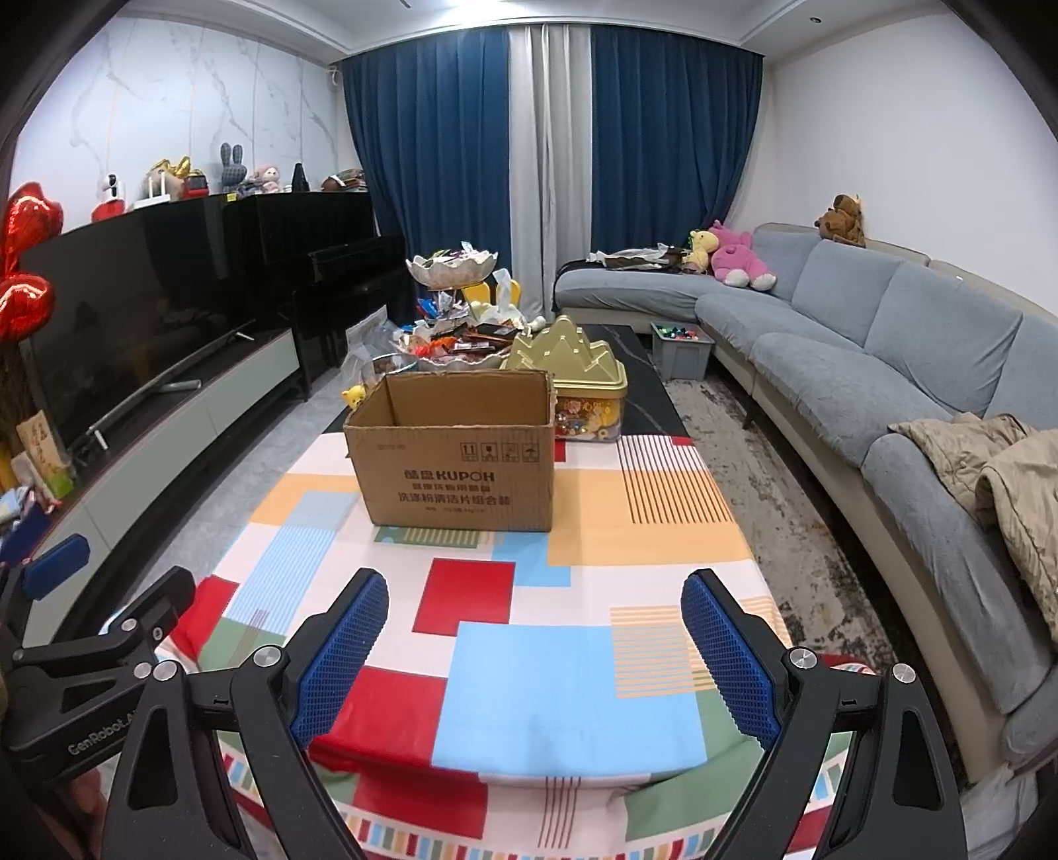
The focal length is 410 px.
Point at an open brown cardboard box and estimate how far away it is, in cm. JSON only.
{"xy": [457, 454], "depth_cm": 42.8}
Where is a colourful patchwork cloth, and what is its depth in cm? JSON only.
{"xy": [529, 649], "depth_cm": 35.7}
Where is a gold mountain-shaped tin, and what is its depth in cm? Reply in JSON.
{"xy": [569, 381], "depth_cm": 61.4}
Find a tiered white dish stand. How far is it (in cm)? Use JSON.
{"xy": [450, 268], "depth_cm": 73.2}
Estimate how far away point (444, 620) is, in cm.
38.4
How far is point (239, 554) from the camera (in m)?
0.45
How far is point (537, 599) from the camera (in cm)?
40.7
